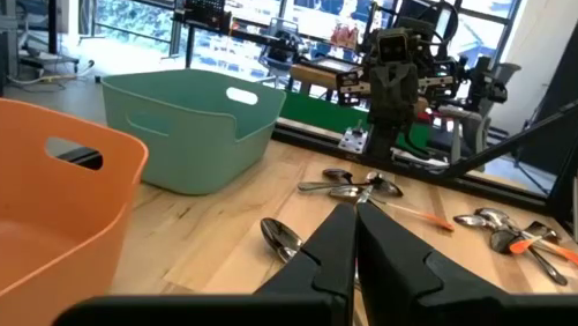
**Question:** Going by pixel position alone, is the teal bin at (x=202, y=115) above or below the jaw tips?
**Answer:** above

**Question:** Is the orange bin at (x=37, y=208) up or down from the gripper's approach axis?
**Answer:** down

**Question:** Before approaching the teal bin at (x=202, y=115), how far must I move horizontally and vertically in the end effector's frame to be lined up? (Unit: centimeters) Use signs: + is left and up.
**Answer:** +14.7, -4.8

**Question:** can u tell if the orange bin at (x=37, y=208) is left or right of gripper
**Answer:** left

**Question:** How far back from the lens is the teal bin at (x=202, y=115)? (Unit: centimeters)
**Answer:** 43.0

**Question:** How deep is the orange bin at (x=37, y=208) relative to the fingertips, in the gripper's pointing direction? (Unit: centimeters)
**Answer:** 20.4

